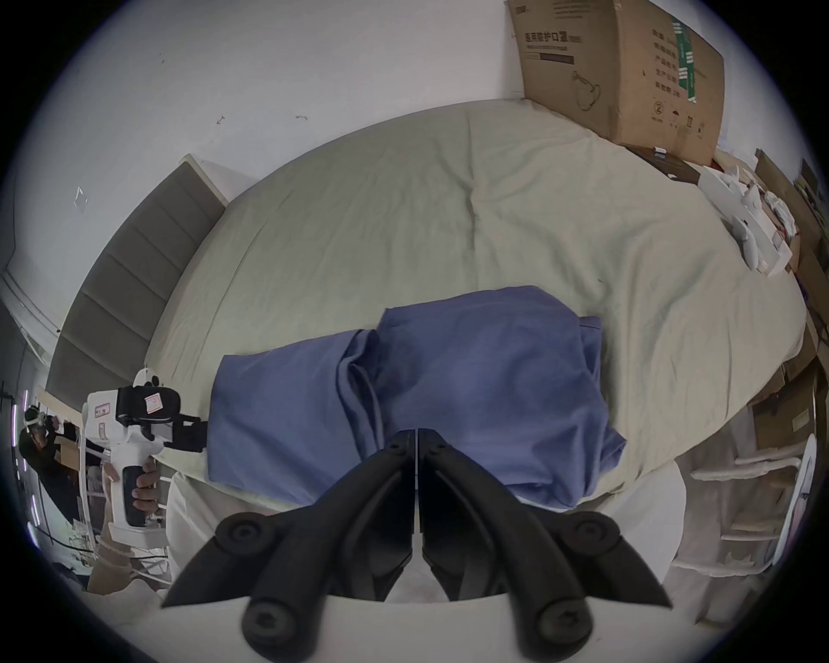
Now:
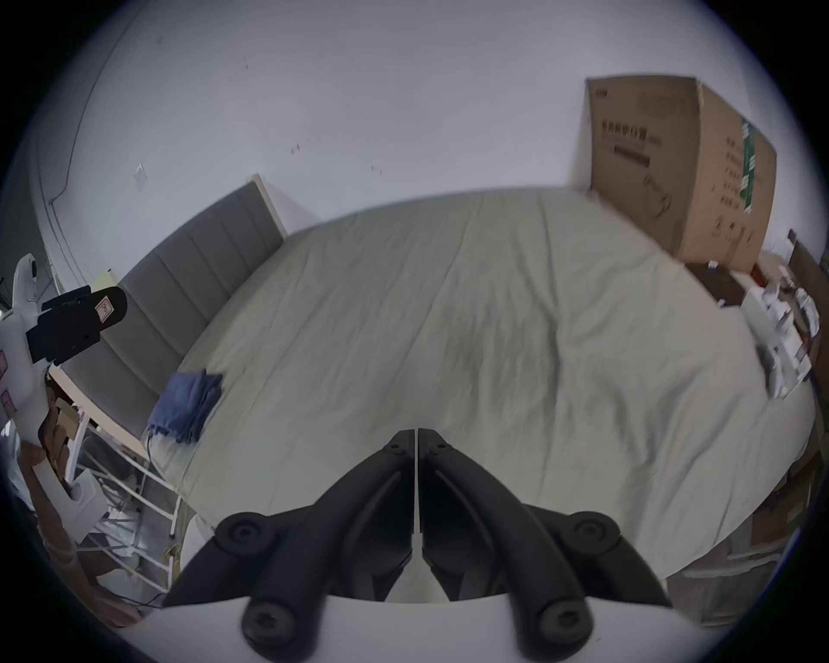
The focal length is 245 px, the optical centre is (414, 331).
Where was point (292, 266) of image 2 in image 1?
[232, 224]
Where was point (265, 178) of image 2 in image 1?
[197, 155]
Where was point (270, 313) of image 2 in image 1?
[214, 267]
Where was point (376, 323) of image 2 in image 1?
[300, 235]
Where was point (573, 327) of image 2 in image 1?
[491, 190]
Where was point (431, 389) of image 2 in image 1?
[347, 269]
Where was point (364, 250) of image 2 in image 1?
[293, 187]
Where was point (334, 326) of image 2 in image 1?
[265, 252]
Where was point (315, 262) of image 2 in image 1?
[251, 212]
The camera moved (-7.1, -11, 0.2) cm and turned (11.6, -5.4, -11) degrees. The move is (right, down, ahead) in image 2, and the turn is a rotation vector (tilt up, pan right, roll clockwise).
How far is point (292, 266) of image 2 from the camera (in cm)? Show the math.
In image 1: (232, 224)
Lens distortion: too large to triangulate
Depth ~ 77.0 cm
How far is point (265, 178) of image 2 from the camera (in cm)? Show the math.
In image 1: (197, 155)
Lens distortion: too large to triangulate
Depth ~ 92.4 cm
